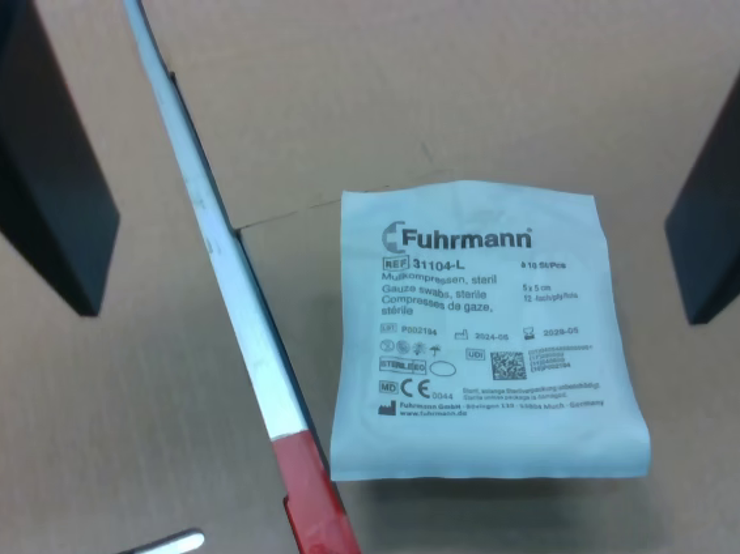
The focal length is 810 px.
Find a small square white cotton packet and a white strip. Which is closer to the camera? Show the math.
Small square white cotton packet: at (484, 369), depth ≈ 19.8 cm
White strip: at (277, 401), depth ≈ 23.0 cm
Depths: 19.8 < 23.0
Closer: small square white cotton packet
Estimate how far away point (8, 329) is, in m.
0.244
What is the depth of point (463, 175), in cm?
27.5
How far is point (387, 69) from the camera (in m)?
0.305
